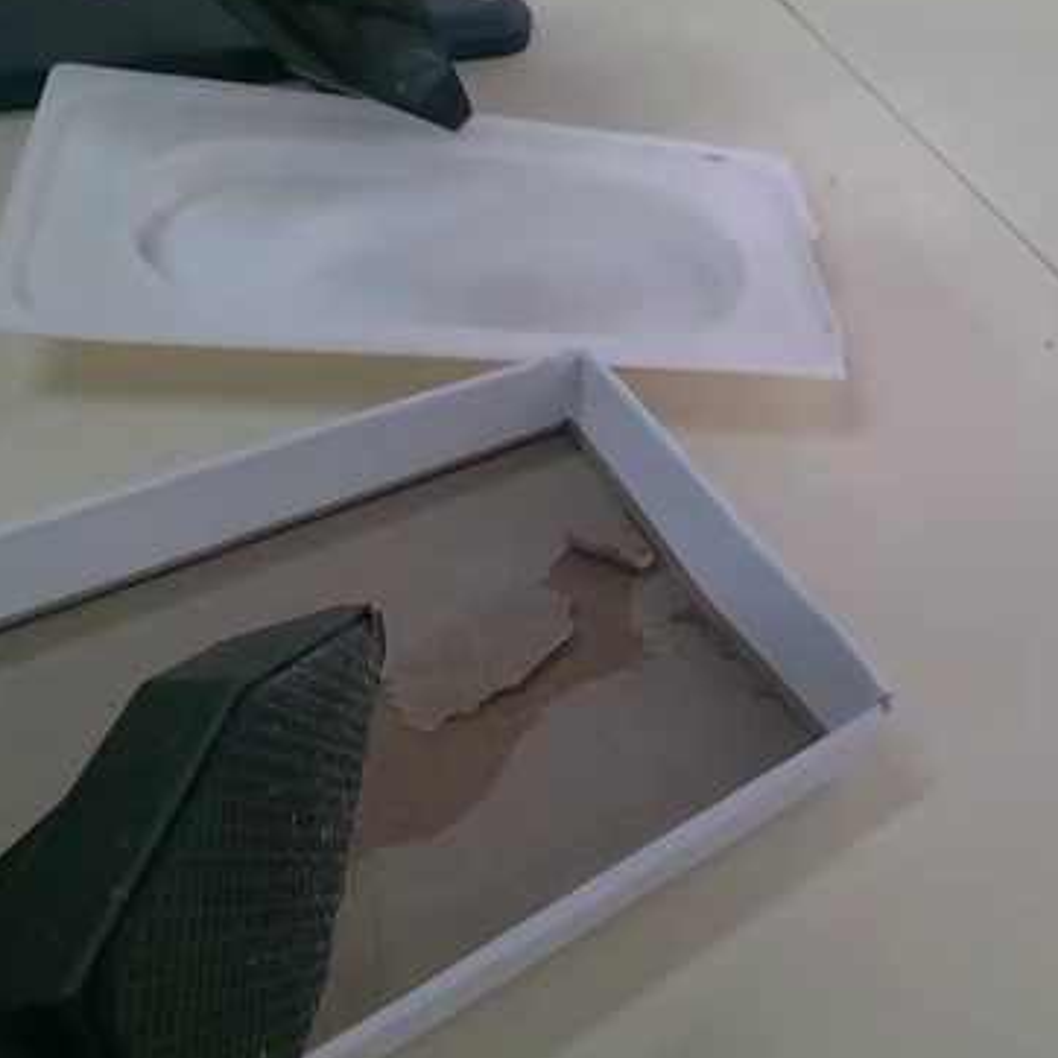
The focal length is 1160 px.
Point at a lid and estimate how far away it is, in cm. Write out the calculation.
Pixel: (179, 208)
Edges: (9, 196), (818, 273)
Span in pixels = sqrt((818 - 9)**2 + (273 - 196)**2) = 813 px
Actual span ~ 18.0 cm
Depth = focal length * actual span / span in pixels = 1160 * 18.0 / 813 = 25.7 cm
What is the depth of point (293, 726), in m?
0.08
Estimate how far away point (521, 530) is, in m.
0.22
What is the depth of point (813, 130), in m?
0.34
